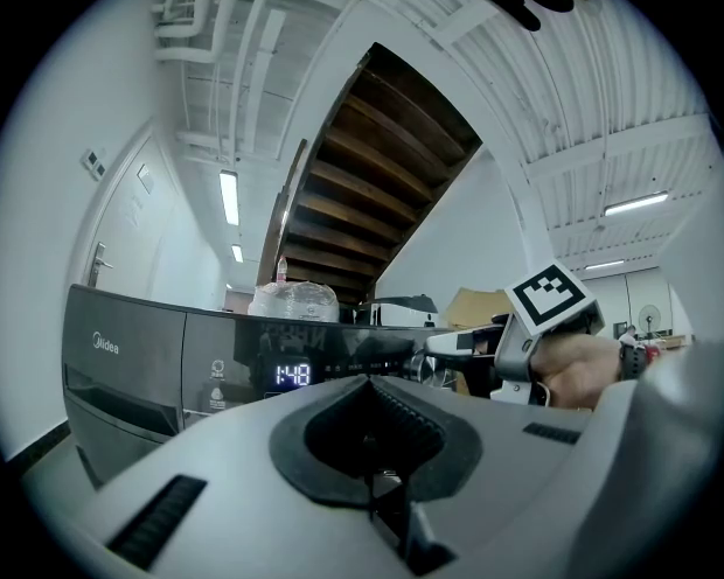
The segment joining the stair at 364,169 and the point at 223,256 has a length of 13.7 ft.
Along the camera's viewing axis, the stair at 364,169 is 4.3 ft out.
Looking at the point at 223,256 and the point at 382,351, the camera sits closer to the point at 382,351.
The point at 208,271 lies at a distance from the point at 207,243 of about 2.1 ft.
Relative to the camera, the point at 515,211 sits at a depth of 3.5 ft.
